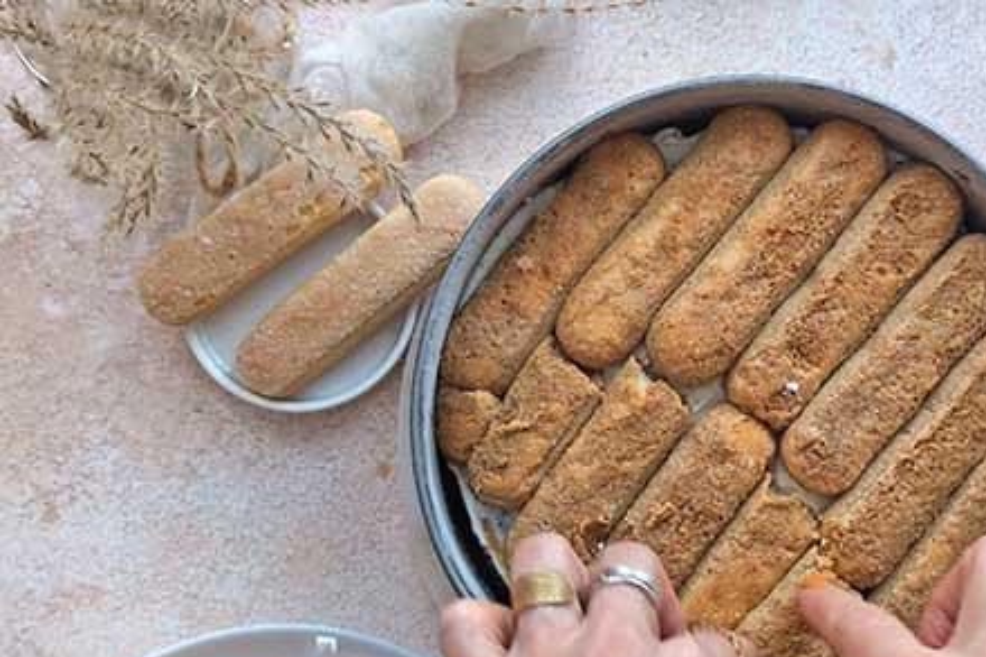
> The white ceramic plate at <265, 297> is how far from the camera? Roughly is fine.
Approx. 35 inches.
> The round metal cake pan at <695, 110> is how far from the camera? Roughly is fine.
Approx. 33 inches.
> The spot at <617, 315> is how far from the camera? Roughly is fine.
Approx. 33 inches.
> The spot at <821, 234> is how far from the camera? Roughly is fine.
Approx. 33 inches.
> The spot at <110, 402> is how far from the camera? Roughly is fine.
Approx. 35 inches.
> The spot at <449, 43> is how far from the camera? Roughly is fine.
Approx. 35 inches.
